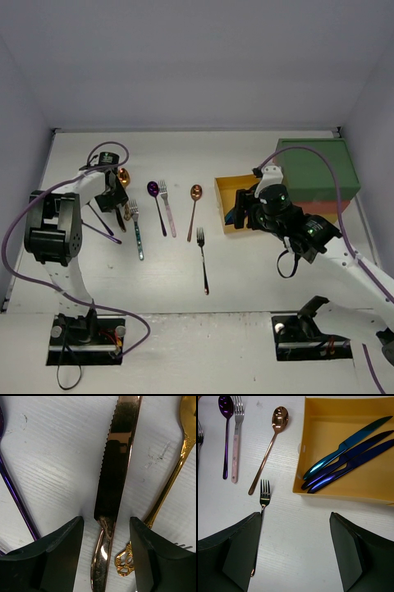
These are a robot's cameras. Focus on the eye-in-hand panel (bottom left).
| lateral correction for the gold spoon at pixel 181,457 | right |
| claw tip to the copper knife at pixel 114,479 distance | 1.5 inches |
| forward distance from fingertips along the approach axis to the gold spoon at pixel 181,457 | 0.9 inches |
